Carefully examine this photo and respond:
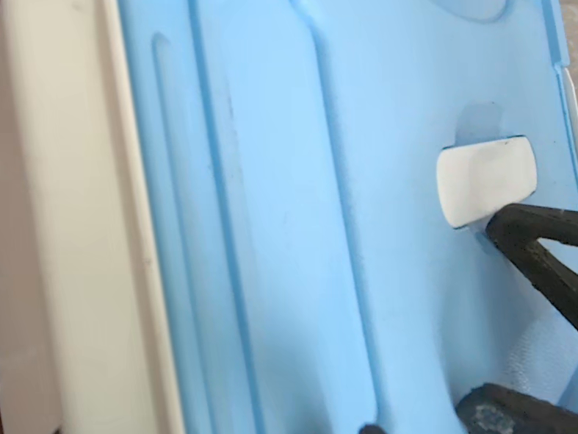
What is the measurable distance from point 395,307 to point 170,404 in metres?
0.073

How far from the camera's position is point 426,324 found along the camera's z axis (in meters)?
0.143

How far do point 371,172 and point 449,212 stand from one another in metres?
0.046

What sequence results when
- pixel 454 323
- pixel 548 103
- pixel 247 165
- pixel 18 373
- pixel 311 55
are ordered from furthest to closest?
pixel 548 103, pixel 18 373, pixel 454 323, pixel 311 55, pixel 247 165

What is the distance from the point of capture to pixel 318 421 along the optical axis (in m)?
0.100

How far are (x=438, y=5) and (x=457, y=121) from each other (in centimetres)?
3.9

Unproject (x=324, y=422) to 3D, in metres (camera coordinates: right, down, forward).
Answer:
(0.006, 0.037, 0.102)

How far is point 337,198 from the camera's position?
0.116 meters

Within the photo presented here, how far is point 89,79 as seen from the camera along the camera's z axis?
69 millimetres

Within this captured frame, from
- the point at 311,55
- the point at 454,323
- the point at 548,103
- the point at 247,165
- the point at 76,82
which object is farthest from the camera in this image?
the point at 548,103

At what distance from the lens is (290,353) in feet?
0.315

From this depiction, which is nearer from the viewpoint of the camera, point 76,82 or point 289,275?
point 76,82

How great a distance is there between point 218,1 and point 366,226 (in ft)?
0.201

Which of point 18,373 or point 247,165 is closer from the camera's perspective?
point 247,165

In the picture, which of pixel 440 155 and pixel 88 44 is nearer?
pixel 88 44

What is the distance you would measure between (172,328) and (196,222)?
15 mm

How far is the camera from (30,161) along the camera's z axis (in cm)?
6.7

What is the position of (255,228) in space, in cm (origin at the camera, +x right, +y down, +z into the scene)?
(-0.7, 0.2, 9.1)

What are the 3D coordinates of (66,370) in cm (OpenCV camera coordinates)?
(-3.2, 2.0, 6.9)

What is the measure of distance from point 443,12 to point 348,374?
127mm

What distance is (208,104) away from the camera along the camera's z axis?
0.081 m

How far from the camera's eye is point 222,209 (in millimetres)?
82

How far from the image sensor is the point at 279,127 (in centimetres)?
10.1
